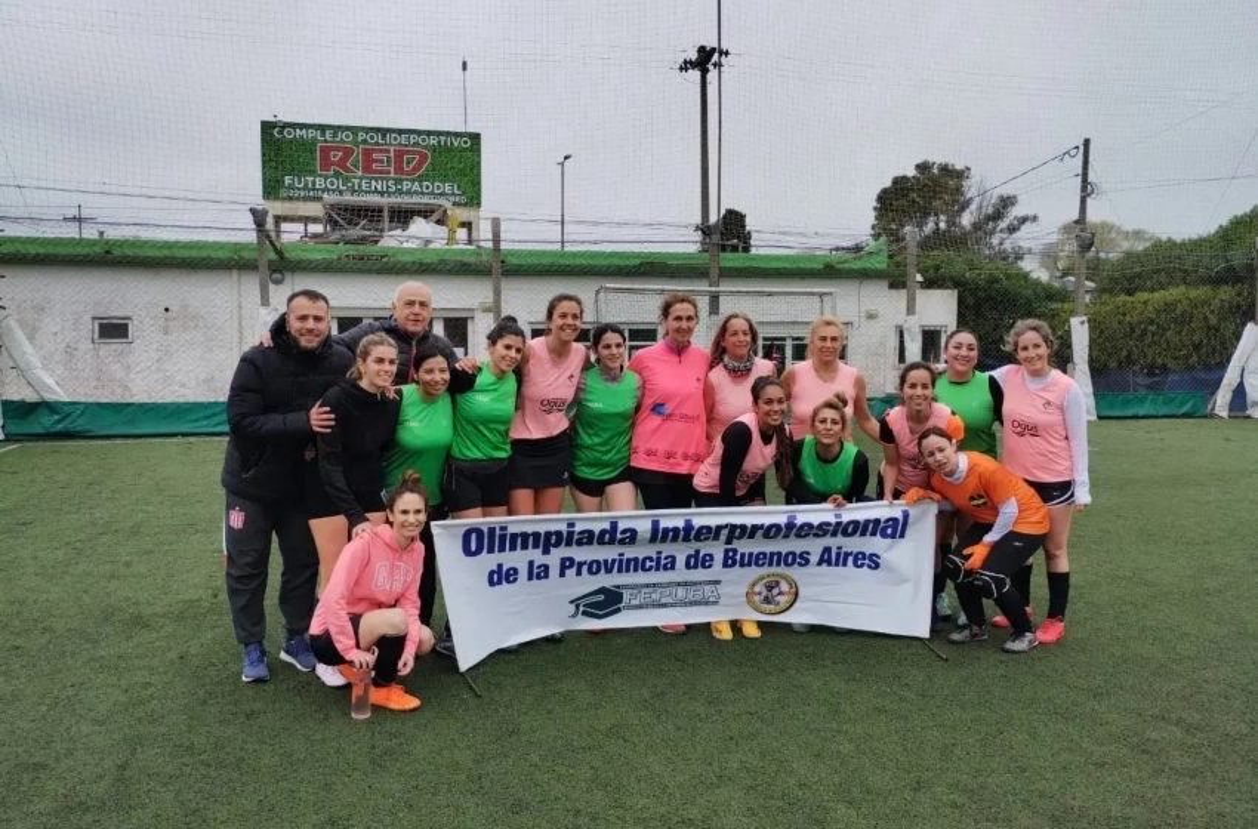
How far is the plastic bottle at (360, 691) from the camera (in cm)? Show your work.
Opposite edges: (361, 668), (360, 720)
Actual size: about 19.0 cm
Apparent size = sqrt((361 - 360)^2 + (720 - 668)^2) = 52 px
Focal length: about 850 px
Depth = focal length * actual size / apparent size = 850 * 19.0 / 52 = 310.6 cm
